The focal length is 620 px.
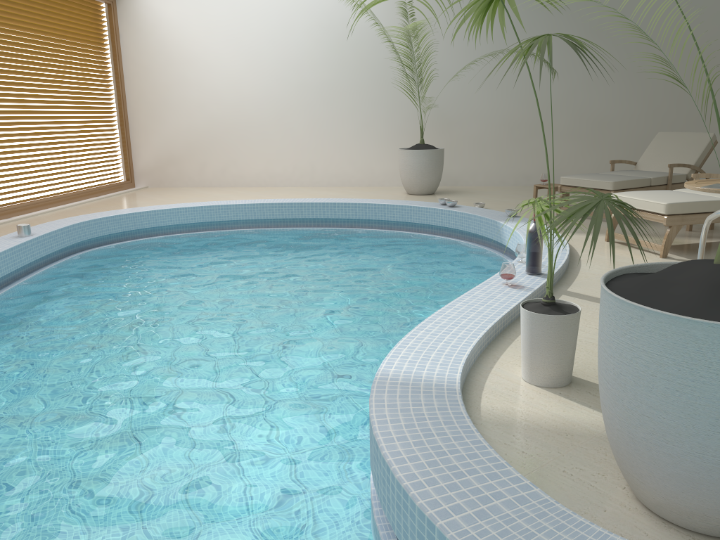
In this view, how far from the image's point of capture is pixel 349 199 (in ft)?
26.2

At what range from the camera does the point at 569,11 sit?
910cm

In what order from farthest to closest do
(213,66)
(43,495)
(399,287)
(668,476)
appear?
(213,66) → (399,287) → (43,495) → (668,476)

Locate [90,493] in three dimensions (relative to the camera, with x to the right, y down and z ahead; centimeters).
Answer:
(-103, 85, 238)

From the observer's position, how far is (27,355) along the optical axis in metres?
3.79

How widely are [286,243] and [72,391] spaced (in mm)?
3893

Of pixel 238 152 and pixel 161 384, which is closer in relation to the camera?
pixel 161 384

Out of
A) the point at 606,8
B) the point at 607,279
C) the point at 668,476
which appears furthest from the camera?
the point at 606,8

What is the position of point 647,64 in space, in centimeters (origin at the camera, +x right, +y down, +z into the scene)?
(421, -301, 914)

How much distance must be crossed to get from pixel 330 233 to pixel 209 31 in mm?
4492

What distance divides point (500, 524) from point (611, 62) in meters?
9.06

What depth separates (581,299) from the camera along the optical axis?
385 cm

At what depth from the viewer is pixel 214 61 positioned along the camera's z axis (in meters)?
9.90

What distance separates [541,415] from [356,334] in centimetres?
182

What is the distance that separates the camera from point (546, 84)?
30.7 ft

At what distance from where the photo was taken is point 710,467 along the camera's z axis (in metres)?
1.54

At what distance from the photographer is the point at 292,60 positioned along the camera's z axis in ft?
32.0

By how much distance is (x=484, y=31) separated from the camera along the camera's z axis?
9.30 meters

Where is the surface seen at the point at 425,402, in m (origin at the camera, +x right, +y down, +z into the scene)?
(0.25, 0.49, 2.33)

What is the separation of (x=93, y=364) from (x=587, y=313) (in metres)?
2.87

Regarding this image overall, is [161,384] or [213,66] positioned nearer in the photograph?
[161,384]

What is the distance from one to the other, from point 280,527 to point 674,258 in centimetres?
396

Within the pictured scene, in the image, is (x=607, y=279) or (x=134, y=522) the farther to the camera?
(x=134, y=522)
